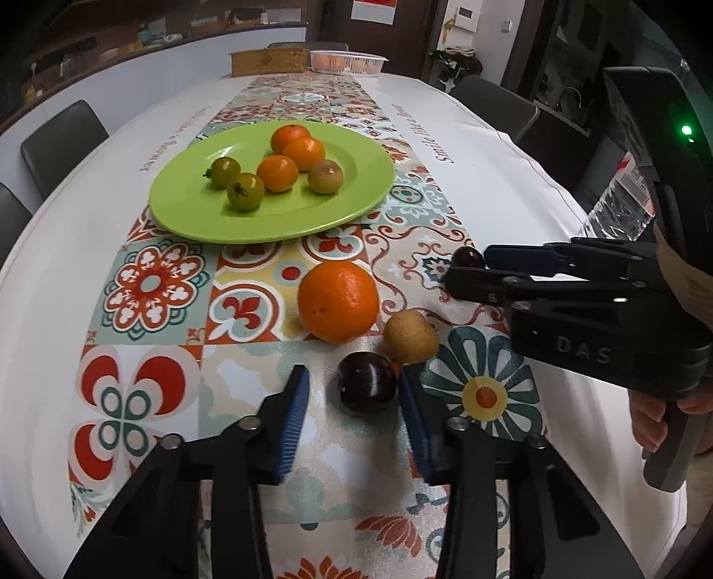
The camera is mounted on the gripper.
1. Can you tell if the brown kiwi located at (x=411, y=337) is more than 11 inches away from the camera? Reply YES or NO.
NO
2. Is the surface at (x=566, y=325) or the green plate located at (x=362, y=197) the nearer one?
surface at (x=566, y=325)
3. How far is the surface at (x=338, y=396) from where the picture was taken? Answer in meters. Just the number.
0.126
